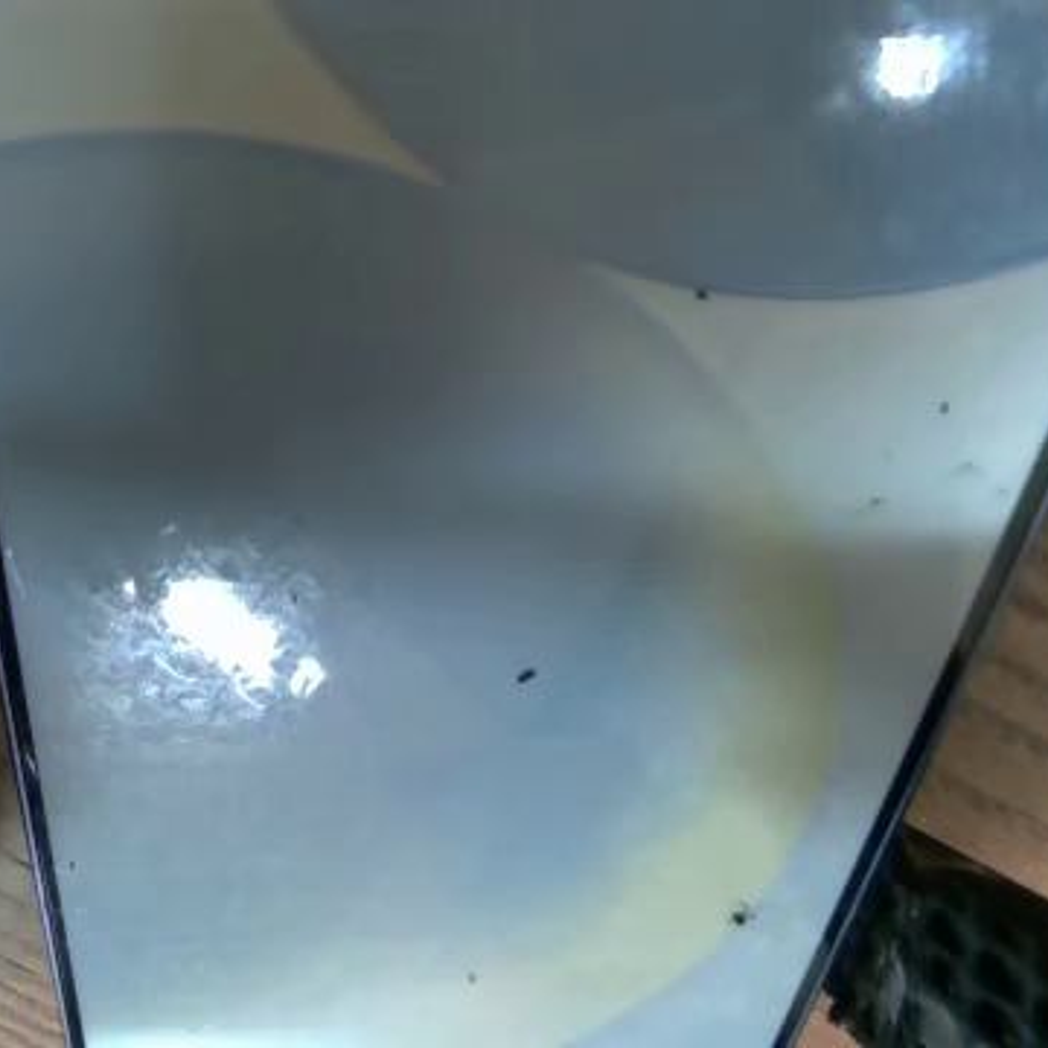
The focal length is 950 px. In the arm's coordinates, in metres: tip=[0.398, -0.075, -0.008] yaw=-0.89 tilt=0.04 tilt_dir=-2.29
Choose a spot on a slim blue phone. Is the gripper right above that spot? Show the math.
Slim blue phone: at (528, 333)
Going straight down, the gripper lands at: (384, 860)
Gap right in the picture ~ 0.010 m
Gap up in the picture ~ 0.054 m
Picture right, in the arm's axes = (cos(yaw), sin(yaw)) = (cos(-0.89), sin(-0.89)) = (0.629, -0.777)
Picture up, in the arm's axes = (-sin(yaw), cos(yaw)) = (0.777, 0.629)
Move = gap right * picture right + gap up * picture up = 0.010 * (0.629, -0.777) + 0.054 * (0.777, 0.629) = (0.048, 0.026) m
Goal = tip + move = (0.398, -0.075) + (0.048, 0.026) = (0.446, -0.049) m
Length of the move = sqrt(0.048**2 + 0.026**2) = 0.055 m
Lined up (within 0.02 m)? 0.055 >= 0.02, so no
